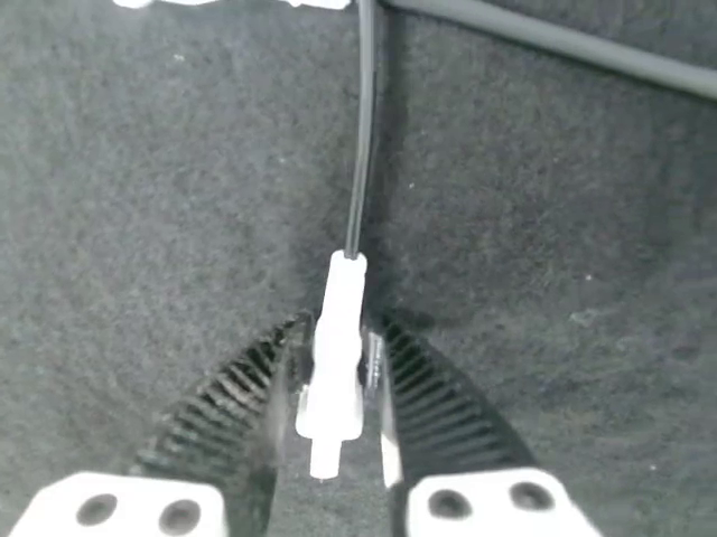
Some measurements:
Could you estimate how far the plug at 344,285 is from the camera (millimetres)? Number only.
113
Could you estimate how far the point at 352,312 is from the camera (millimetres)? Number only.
113
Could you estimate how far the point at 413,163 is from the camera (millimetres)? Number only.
104
